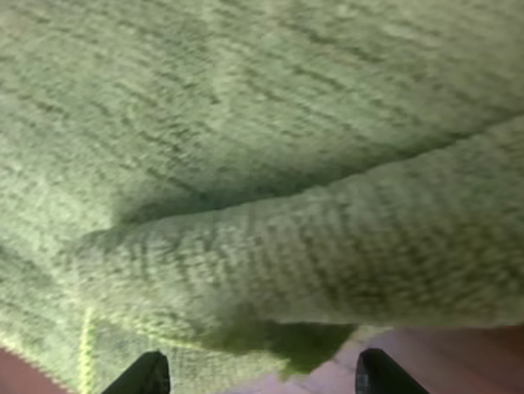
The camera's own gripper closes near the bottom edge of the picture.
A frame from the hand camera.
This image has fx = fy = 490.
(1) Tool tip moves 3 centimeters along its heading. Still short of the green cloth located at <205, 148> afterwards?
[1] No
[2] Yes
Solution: 2
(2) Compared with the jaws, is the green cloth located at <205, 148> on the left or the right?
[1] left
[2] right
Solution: 1
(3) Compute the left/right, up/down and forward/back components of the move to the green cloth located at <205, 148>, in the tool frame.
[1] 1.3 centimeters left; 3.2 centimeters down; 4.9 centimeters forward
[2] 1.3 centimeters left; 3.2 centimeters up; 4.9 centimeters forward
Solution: 2
